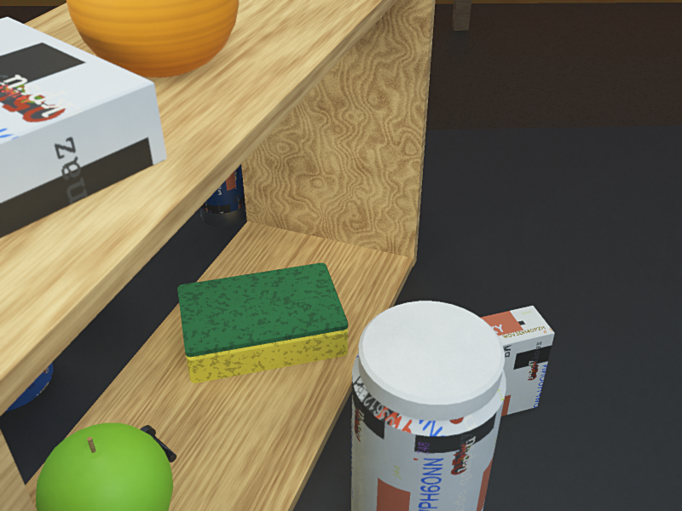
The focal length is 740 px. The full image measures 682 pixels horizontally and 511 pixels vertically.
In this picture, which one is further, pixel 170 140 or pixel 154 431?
pixel 154 431

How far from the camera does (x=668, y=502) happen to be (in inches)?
17.74

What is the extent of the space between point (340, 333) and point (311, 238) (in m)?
0.152

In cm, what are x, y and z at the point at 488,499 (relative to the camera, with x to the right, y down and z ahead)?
(9.0, 14.9, 45.3)

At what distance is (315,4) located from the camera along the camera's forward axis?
39.1cm

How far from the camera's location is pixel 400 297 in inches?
23.74

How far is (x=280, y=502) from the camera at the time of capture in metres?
0.442

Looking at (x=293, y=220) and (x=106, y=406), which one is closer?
(x=106, y=406)

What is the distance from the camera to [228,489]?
1.473ft

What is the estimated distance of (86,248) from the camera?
22.2 cm

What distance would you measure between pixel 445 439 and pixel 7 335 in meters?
0.210

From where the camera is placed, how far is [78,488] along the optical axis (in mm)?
378

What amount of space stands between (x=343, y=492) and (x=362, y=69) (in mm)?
297

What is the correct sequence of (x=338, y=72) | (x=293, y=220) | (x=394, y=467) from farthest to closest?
(x=293, y=220), (x=338, y=72), (x=394, y=467)

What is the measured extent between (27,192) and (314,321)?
31.0cm

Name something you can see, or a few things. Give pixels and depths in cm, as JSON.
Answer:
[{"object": "sponge", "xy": [261, 322], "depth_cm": 51.9}, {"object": "jar", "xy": [425, 410], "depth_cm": 33.3}]

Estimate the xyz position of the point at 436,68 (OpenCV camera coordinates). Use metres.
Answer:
(0.361, -0.710, 2.809)

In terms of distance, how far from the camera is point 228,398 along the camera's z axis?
0.507 meters
